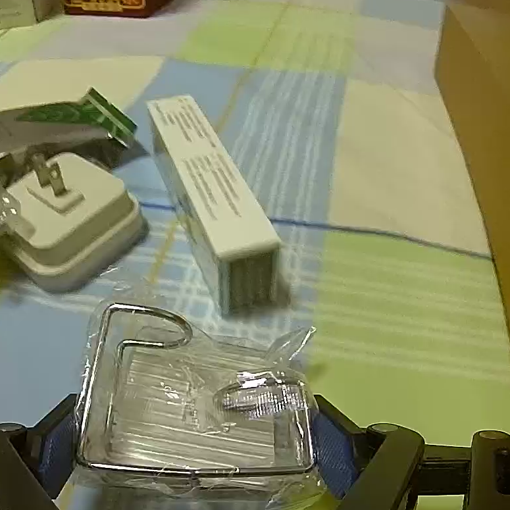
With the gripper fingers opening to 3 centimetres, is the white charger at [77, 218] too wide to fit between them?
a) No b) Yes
b
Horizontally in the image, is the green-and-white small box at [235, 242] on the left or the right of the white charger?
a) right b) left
a
